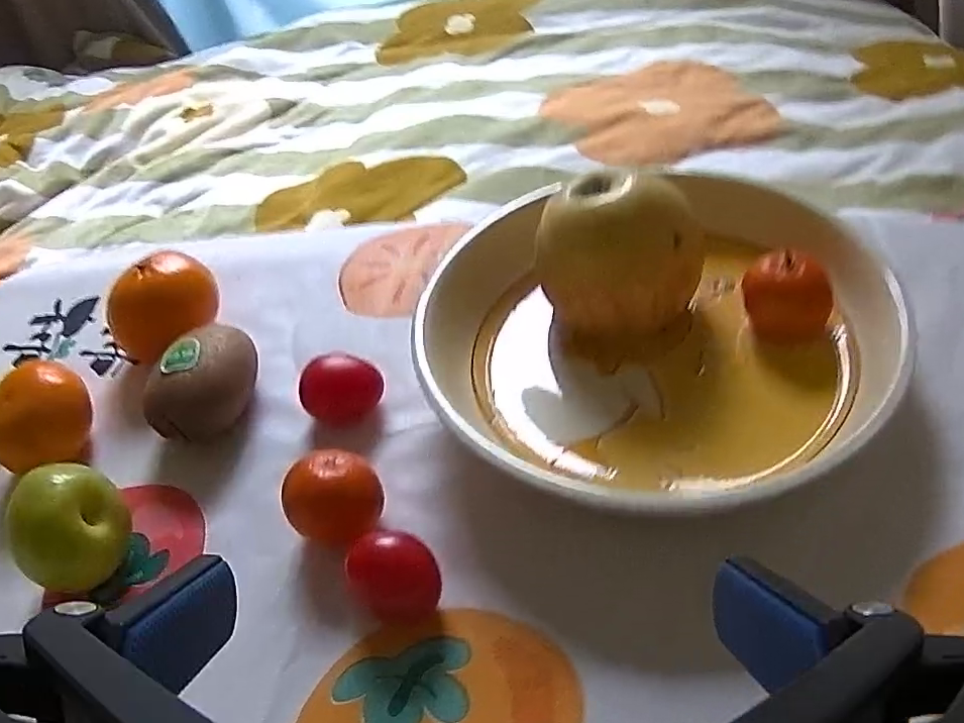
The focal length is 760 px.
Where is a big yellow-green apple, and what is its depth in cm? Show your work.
Location: (619, 235)
Endpoints: (535, 254), (704, 254)
Span in pixels = 704 - 535 = 169 px
Real span ~ 6.9 cm
Distance from the camera = focal length * real span / span in pixels = 760 * 6.9 / 169 = 31.0 cm
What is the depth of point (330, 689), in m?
0.234
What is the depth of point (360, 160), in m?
0.875
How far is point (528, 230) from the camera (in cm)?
35.3
